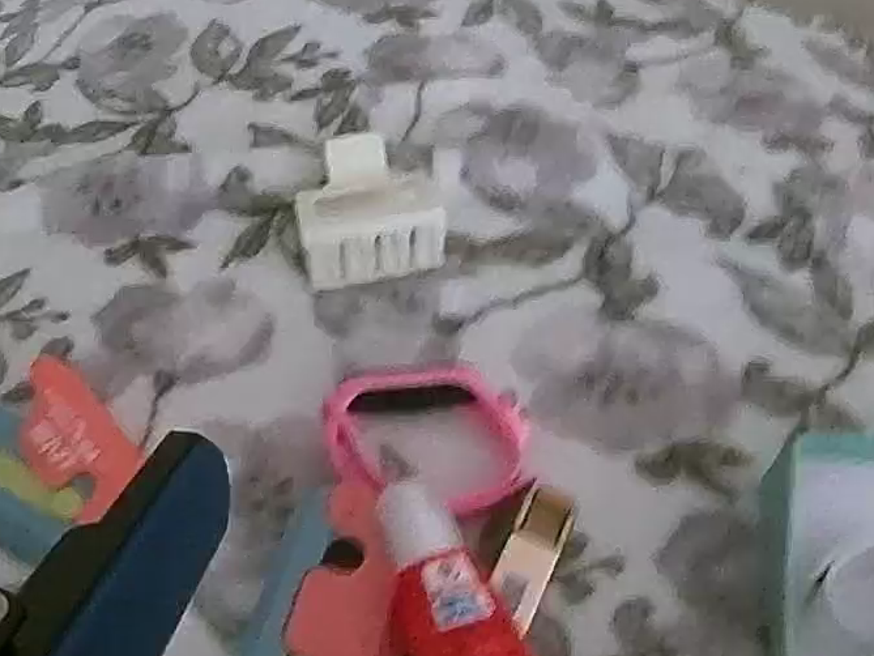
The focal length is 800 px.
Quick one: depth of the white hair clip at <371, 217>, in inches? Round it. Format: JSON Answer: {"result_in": 11}
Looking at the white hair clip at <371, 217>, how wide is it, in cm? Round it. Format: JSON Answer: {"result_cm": 5}
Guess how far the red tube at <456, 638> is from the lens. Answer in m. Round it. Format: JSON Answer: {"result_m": 0.17}
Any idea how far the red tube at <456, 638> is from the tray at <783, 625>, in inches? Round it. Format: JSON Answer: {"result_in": 4}
